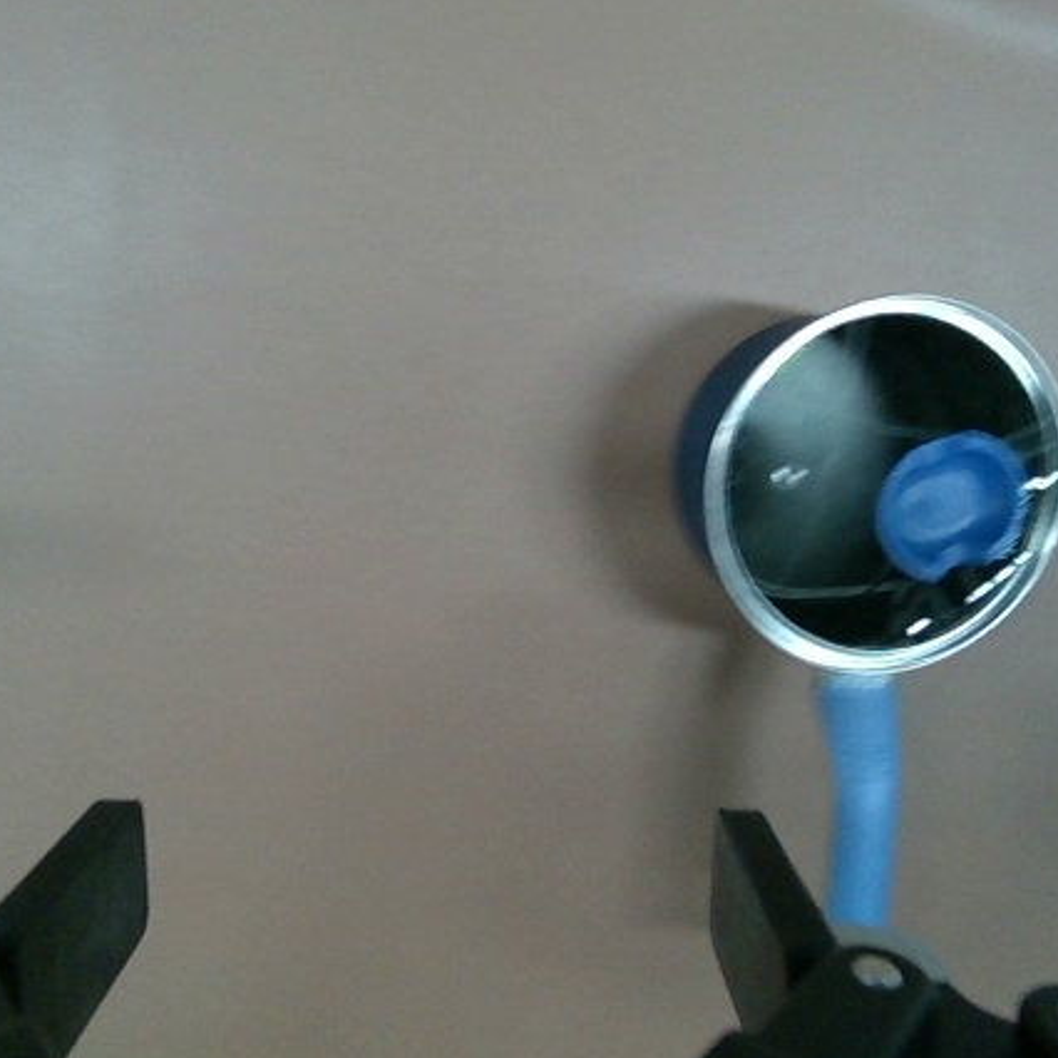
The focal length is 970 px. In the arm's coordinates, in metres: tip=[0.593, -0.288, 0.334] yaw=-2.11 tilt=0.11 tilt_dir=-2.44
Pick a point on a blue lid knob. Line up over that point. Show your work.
Blue lid knob: at (949, 507)
Spot straight below the gripper: (403, 540)
Offset right in the image ≈ 0.218 m
Offset up in the image ≈ 0.027 m
Image right, in the arm's axes = (cos(yaw), sin(yaw)) = (cos(-2.11), sin(-2.11)) = (-0.513, -0.858)
Image up, in the arm's axes = (-sin(yaw), cos(yaw)) = (0.858, -0.513)
Move = offset right × image right + offset up × image up = 0.218 × (-0.513, -0.858) + 0.027 × (0.858, -0.513) = (-0.089, -0.201) m
Target = tip + move = (0.593, -0.288) + (-0.089, -0.201) = (0.504, -0.489) m
Distance to move = √((-0.089)² + (-0.201)²) = 0.220 m
Lined up before moving (within 0.02 m)? 0.220 ≥ 0.02, so no
